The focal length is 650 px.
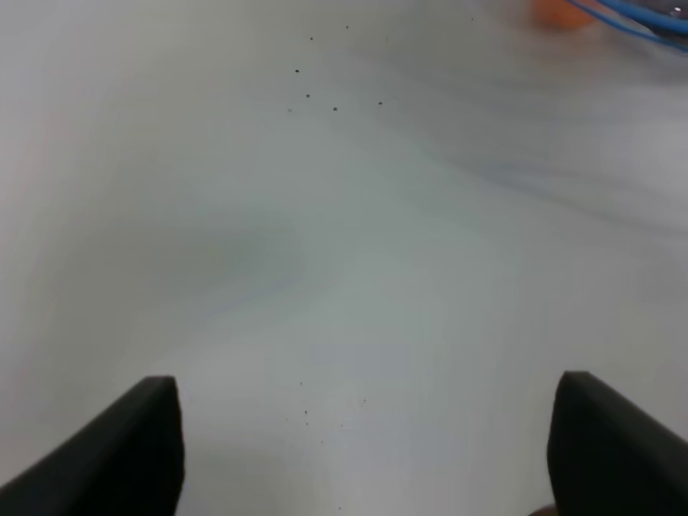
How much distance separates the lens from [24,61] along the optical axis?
52.1 centimetres

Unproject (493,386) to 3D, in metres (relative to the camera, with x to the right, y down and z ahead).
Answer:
(0.087, 0.076, 0.376)

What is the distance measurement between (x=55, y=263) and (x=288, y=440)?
19.6 cm

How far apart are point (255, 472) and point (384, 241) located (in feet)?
0.555

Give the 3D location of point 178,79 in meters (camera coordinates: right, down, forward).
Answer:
(-0.128, -0.137, 0.514)

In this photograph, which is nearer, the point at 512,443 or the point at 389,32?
the point at 512,443

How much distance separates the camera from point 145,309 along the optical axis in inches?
16.08

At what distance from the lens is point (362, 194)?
1.513ft

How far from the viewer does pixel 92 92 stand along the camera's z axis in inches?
19.90

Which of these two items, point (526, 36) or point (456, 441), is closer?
point (456, 441)

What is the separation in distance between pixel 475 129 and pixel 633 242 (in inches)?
5.52

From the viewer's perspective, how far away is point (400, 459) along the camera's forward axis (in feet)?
1.164

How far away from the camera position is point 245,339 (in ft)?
1.297

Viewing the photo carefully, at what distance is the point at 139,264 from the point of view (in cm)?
42.8

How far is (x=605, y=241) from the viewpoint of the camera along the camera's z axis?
17.11 inches

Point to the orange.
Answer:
[559,12]

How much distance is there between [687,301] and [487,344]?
0.129 m

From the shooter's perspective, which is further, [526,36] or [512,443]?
[526,36]
